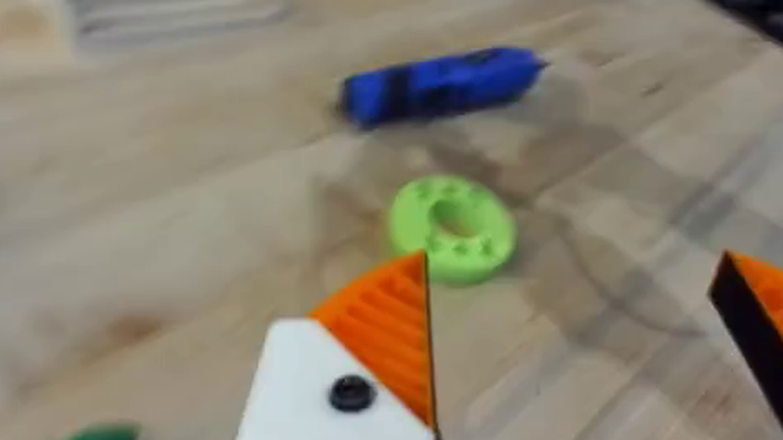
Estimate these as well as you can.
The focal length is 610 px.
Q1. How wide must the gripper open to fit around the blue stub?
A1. 45 millimeters.

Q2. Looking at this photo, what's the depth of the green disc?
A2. 439 millimeters.

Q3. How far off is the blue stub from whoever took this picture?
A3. 498 millimeters.

